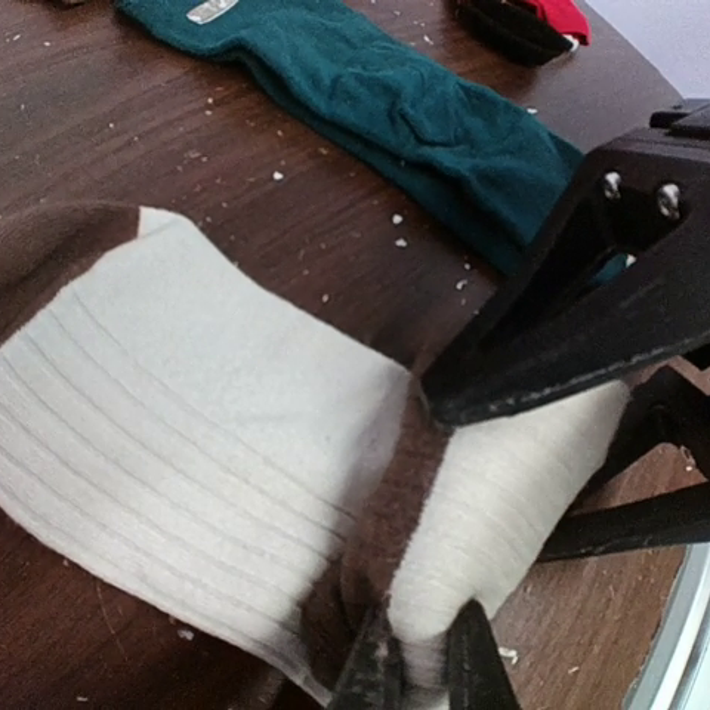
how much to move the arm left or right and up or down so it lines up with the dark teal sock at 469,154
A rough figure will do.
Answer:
right by 2 centimetres, up by 9 centimetres
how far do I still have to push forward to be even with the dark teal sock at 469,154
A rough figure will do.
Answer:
13 centimetres
